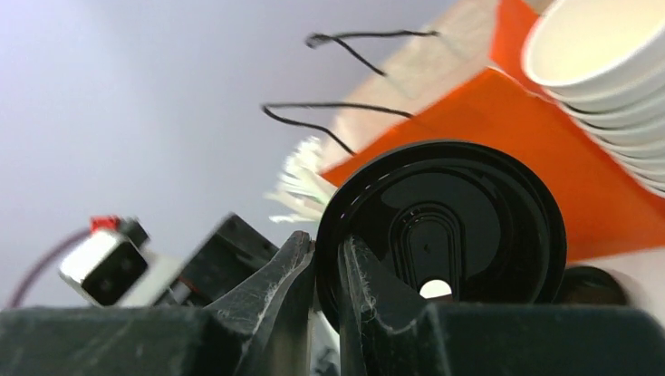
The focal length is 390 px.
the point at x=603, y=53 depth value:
207 mm
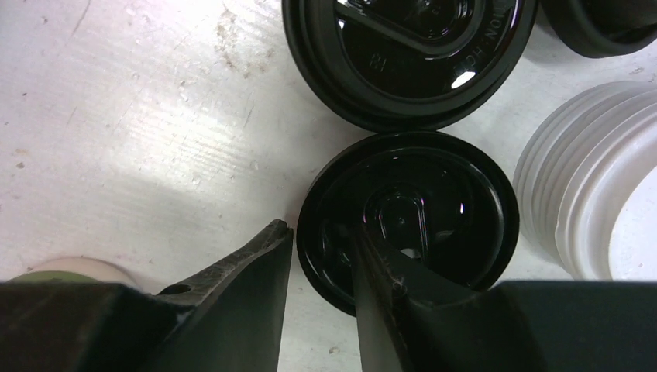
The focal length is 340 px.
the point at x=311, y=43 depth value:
110 mm
